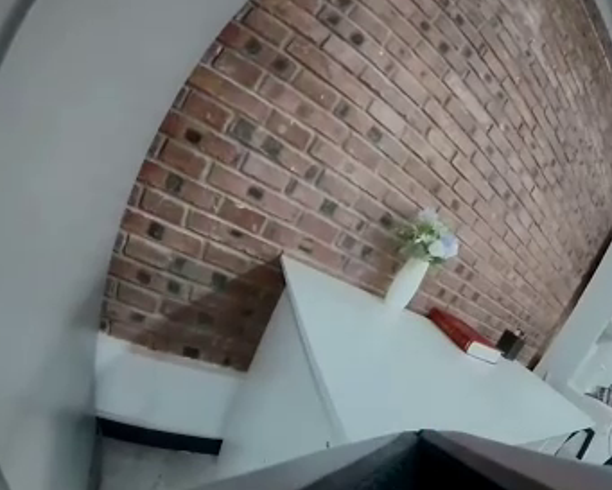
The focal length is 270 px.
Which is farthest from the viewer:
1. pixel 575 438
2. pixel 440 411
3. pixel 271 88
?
pixel 575 438

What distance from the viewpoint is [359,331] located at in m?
0.50

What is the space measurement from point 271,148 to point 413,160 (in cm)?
40.0

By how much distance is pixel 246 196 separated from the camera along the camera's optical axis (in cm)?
72.3

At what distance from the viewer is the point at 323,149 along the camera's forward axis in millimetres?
727

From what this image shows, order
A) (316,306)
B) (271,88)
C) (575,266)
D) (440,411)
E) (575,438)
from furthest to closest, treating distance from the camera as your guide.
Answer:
(575,266) → (575,438) → (271,88) → (316,306) → (440,411)

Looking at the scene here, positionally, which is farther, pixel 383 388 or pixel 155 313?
pixel 155 313

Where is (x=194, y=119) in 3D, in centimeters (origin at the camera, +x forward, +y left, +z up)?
(65.4, 26.6, 28.9)

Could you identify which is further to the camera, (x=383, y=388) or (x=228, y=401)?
(x=228, y=401)

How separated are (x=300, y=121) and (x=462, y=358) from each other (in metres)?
0.77

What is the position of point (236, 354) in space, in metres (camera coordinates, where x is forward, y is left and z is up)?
(0.826, 0.227, -0.321)

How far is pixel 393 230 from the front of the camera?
824 millimetres

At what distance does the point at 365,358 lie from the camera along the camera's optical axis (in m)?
0.40

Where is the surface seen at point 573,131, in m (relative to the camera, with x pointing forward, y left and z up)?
(0.854, -1.147, 0.618)

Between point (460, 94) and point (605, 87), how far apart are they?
3.575 ft

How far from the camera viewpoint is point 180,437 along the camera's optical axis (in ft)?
2.58

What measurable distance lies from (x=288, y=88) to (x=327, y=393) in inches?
26.58

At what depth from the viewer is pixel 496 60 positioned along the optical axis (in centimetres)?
72.1

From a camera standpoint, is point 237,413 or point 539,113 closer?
point 237,413

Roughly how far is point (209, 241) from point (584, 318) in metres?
1.97

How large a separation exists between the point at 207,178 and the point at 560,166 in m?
1.38

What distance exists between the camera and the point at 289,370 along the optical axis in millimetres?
462

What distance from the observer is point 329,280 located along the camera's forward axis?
757mm
